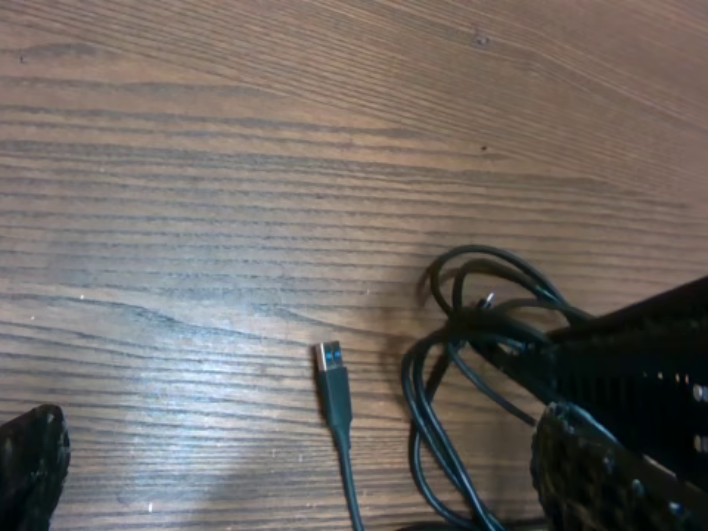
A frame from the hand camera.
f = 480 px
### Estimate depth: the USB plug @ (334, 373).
22.3 centimeters

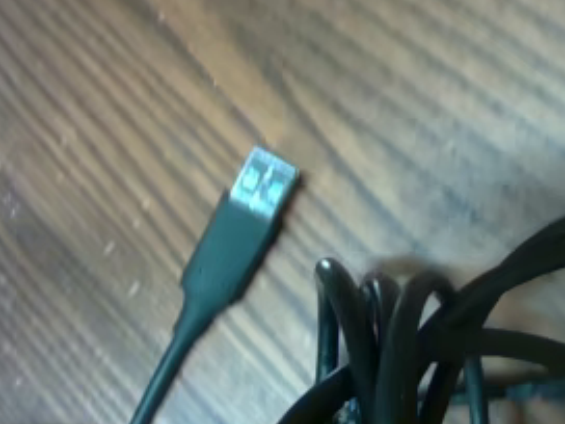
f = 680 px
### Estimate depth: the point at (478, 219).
14.8 centimeters

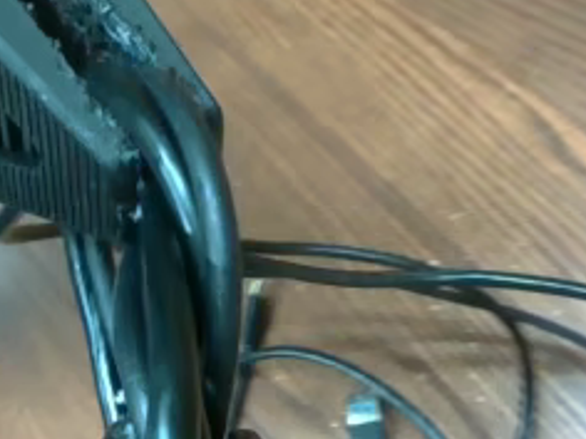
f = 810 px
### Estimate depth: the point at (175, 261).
9.1 centimeters

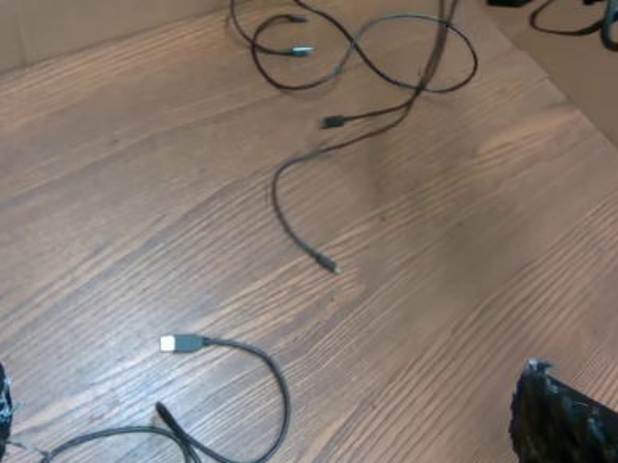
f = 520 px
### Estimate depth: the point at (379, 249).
64.1 centimeters

